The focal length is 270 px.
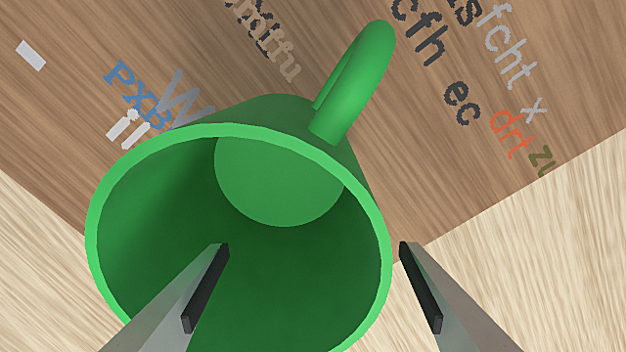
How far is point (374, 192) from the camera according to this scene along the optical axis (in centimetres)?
16.2

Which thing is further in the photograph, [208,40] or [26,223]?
[26,223]

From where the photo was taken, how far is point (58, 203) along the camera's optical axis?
0.169 m

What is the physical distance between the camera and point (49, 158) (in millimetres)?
158

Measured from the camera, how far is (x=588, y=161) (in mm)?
153

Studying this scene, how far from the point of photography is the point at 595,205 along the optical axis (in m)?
0.163

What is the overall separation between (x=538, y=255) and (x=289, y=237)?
161 millimetres

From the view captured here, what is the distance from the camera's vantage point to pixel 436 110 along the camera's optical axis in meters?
0.145

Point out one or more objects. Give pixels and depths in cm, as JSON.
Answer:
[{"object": "mug", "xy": [264, 213], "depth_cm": 16.4}]

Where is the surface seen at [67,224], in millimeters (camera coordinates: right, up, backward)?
(-157, -31, -174)

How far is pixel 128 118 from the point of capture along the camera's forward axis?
0.489 feet

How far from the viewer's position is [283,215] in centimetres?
16.4

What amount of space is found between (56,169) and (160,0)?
116 millimetres

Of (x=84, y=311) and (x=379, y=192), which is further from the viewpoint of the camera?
(x=84, y=311)

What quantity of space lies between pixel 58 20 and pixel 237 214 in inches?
5.09

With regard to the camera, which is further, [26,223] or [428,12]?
[26,223]

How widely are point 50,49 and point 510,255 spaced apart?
0.287 metres

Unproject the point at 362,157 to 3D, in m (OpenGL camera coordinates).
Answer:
(0.028, 0.010, -0.155)
